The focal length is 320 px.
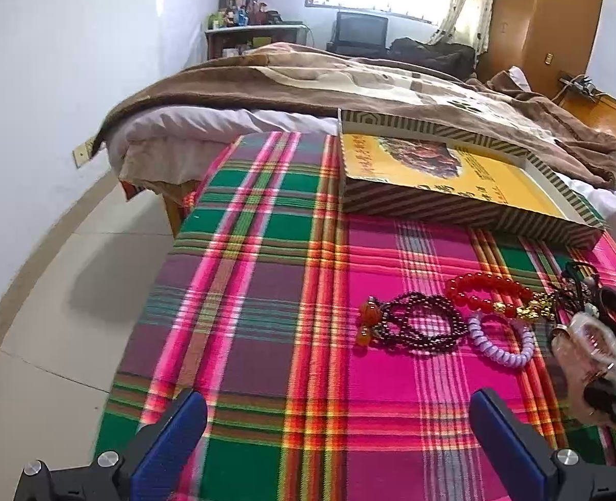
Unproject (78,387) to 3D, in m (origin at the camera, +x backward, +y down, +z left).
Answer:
(-0.612, 0.323, 0.622)

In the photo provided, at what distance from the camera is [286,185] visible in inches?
12.28

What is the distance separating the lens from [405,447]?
0.127 metres

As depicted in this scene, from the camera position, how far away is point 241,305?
19.4 centimetres

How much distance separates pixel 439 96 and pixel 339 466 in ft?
4.246

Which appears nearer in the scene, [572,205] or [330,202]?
[330,202]

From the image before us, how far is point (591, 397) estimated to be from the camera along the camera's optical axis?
4.33 inches

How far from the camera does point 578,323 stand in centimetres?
13.8

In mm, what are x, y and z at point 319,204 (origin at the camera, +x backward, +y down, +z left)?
(-287, -42, -10)

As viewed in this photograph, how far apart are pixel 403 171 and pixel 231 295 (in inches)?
9.78

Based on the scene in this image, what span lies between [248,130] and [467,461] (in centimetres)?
62.4

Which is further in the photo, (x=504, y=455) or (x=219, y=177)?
(x=219, y=177)

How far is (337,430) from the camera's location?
0.135 metres

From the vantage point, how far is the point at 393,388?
15.3 centimetres

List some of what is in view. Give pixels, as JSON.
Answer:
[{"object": "lilac coil band", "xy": [499, 344]}, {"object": "red bead bracelet", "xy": [487, 290]}, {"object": "dark beaded bracelet", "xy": [415, 324]}]

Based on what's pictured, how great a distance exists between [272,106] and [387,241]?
0.511 m

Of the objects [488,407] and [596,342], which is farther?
[596,342]

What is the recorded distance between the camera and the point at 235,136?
0.601 metres
